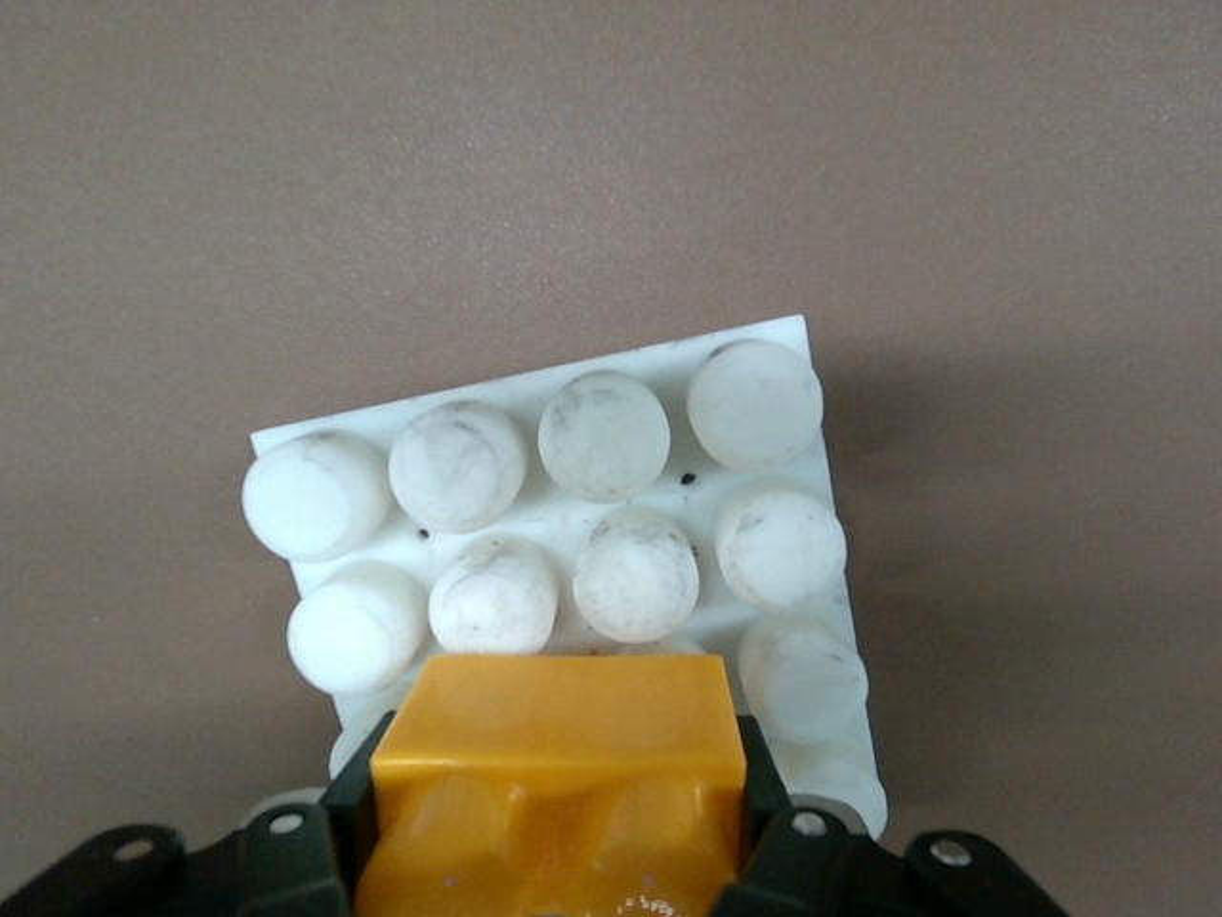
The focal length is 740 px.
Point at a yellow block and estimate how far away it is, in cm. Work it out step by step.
Location: (556, 776)
Edge pixels: (375, 786), (743, 786)
Size in the image = 743 - 375 = 368 px
True size: about 6.2 cm
Distance = focal length * true size / size in the image = 740 * 6.2 / 368 = 12.5 cm
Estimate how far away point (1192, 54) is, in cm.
15.7
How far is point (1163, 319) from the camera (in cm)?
16.8
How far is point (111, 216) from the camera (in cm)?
16.5
